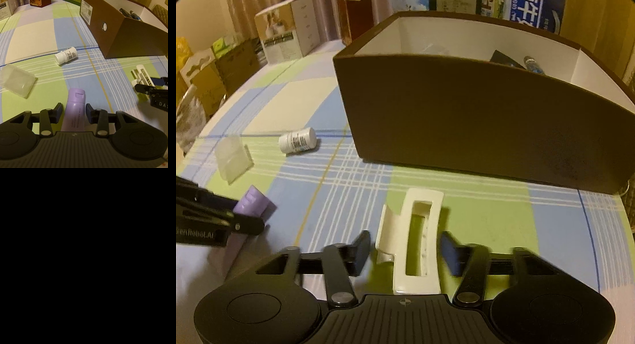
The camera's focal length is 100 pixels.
1. Distance to the small white pill bottle at 66,55 exceeds distance to the purple tube at 75,110 by how much, in m? Use a full sentence.
Taking the purple tube at 75,110 as the reference, the small white pill bottle at 66,55 is farther away by 0.055 m.
2. does the camera sit more than 0.16 m from the checked tablecloth at 38,38
Yes
3. What's the length of the vector from point 8,110 to the small white pill bottle at 66,55, in m? Use a full sentence.
Point 8,110 and the small white pill bottle at 66,55 sit about 0.168 m from each other.
4. depth of point 87,41
I need it in m. Use a full sentence.
The estimated depth of point 87,41 from the camera is 0.248 m.
5. Work out how far point 102,130 is from the camera's viewpoint. I need it in m. Use a full sentence.
The distance from the camera to point 102,130 is 0.066 m.
6. Find out if point 17,54 is farther than 0.14 m from the camera
Yes
7. Which of these two is further from the camera: point 129,39, point 8,110? Use a full sentence.
Out of point 129,39 and point 8,110, the one further from the camera is point 129,39.
8. How far does the camera sit from point 3,96, in m? Use a full sentence.
Seen from the camera, point 3,96 lies at a depth of 0.151 m.
